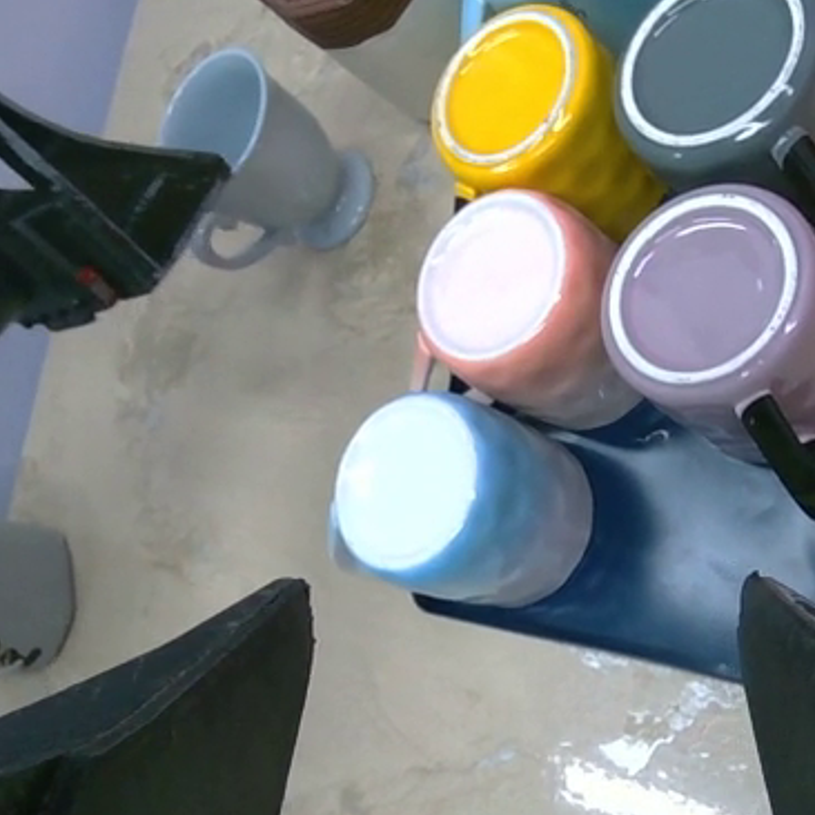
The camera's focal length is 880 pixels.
**Question:** If the gripper stays where it is, which is farther from its fingertips, the blue tray located at (686, 522) or the lilac mug located at (742, 328)?
**Answer:** The blue tray

**Question:** If the gripper's fingertips can go 8.6 inches, is the yellow mug located at (524, 116) close enough to reach in a straight line? Yes or no?
**Answer:** No

**Question:** To get to the white mug located at (301, 190) in this view, which way must the lilac mug located at (742, 328) slide, left or right?
**Answer:** Left

**Question:** To put the dark grey mug located at (738, 79) at the blue tray located at (686, 522), which way in the frame must it move? Answer with up or down.
**Answer:** Down

**Question:** Pick the white mug located at (301, 190) as your reference: is the dark grey mug located at (738, 79) to the left or to the right in the frame?
**Answer:** Right

**Question:** in the photo, does the blue tray located at (686, 522) have to go down or up to get to the white mug located at (301, 190)?
**Answer:** Up

**Question:** Is the gripper's fingertip position short of the white mug located at (301, 190) after moving 6 inches forward? Yes or no?
**Answer:** Yes

